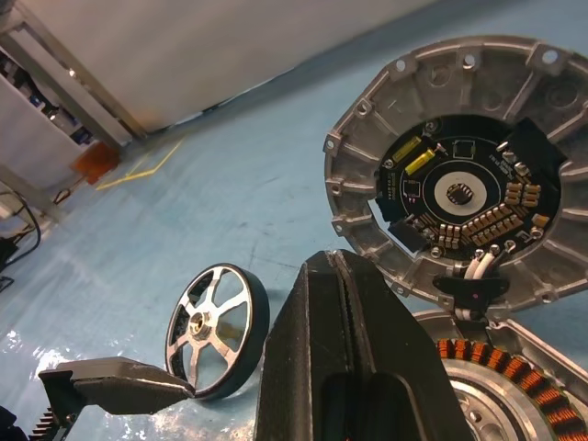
<question>Between the spot at [63, 381] and the spot at [473, 254], which is further from where the shot was taken?</question>
<answer>spot at [63, 381]</answer>
<question>Between the spot at [79, 365] and the spot at [35, 26], which is further from where the shot was taken?</question>
<answer>spot at [35, 26]</answer>
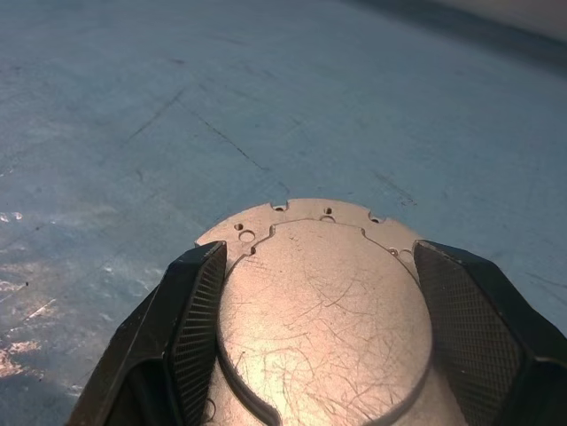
<question>Between the spot at [478, 400] and the spot at [388, 311], which is further from where the shot was taken?</question>
<answer>spot at [388, 311]</answer>
<question>Between the spot at [218, 92] and the spot at [447, 383], which is further from where the shot was taken?</question>
<answer>spot at [218, 92]</answer>
